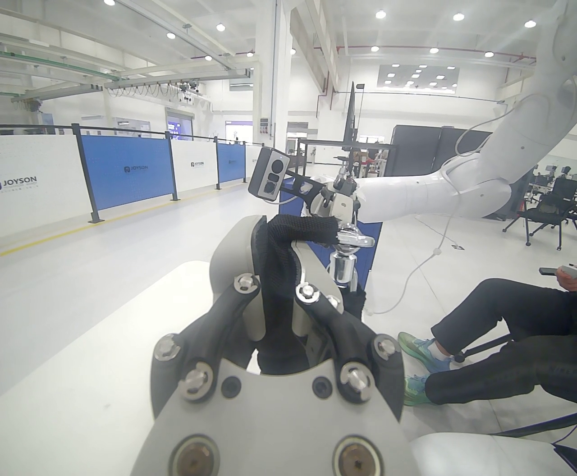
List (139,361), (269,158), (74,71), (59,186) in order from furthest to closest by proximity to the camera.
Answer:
(74,71) > (59,186) > (139,361) > (269,158)

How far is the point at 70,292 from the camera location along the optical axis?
147.5 cm

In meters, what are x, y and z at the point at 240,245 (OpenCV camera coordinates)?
(-0.020, 0.004, 0.108)

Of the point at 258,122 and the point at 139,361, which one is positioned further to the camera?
the point at 258,122

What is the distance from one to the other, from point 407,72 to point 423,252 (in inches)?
218.79

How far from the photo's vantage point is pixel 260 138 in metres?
5.056

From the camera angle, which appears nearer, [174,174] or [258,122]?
[174,174]

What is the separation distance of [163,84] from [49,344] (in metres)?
6.615

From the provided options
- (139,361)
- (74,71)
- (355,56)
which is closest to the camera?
(139,361)

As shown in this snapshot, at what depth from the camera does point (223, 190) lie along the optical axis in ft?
15.814

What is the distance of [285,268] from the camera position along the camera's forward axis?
11.8cm

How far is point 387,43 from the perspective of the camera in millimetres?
4894

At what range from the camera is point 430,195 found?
0.385m

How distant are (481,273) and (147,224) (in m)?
3.879

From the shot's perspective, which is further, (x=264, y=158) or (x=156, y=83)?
(x=156, y=83)

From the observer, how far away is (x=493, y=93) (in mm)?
4776

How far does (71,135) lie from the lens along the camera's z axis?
7.416 ft

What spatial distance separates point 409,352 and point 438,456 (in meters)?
0.760

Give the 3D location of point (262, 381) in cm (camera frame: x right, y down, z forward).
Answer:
(-0.5, 4.2, 6.2)

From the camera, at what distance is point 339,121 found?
627.9cm

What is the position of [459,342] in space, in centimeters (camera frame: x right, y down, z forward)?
(79.3, 46.6, 90.9)

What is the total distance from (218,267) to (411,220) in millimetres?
4294

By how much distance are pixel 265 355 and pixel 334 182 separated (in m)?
0.216
